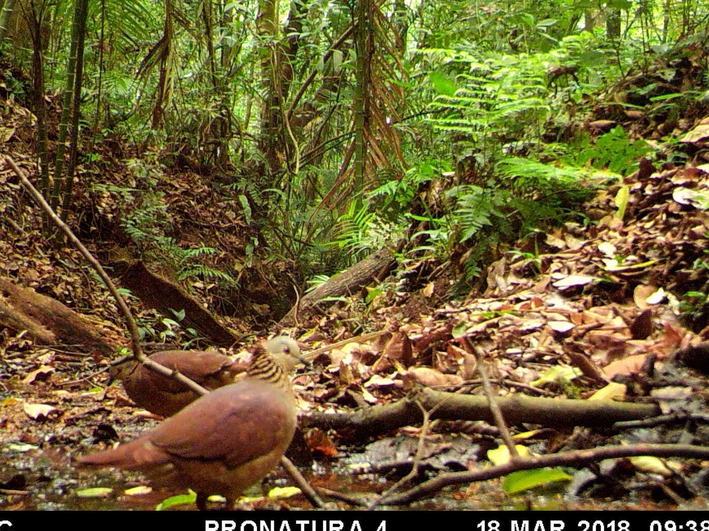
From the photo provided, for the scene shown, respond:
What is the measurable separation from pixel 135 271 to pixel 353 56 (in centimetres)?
341

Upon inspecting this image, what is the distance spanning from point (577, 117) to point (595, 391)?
10.7ft

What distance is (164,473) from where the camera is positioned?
6.19 ft

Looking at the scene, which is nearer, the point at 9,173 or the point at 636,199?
the point at 636,199

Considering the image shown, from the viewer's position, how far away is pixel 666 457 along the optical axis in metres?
1.75

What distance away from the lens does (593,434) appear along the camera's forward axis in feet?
8.22

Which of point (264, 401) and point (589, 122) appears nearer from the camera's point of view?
point (264, 401)

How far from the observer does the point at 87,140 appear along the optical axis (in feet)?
27.2

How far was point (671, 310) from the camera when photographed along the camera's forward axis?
343 cm

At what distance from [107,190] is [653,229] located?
18.9 feet

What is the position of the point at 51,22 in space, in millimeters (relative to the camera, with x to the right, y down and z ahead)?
(-3155, -2543, 7619)

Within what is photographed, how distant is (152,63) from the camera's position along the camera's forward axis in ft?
19.9

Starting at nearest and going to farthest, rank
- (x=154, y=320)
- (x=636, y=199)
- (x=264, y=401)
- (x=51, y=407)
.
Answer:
1. (x=264, y=401)
2. (x=51, y=407)
3. (x=636, y=199)
4. (x=154, y=320)

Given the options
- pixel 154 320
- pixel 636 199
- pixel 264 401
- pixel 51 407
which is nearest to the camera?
pixel 264 401

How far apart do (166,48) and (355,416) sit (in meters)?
4.00

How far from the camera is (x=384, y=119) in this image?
4783mm

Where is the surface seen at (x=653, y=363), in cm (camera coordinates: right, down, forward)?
(107, 35, 281)

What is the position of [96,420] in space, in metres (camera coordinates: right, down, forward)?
(-1.17, 0.70, 3.34)

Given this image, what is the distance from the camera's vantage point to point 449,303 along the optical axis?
4878 mm

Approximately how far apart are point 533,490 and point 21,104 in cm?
798

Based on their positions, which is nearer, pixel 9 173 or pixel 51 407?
pixel 51 407

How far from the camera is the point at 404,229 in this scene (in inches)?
260

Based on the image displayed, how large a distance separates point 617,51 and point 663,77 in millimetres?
386
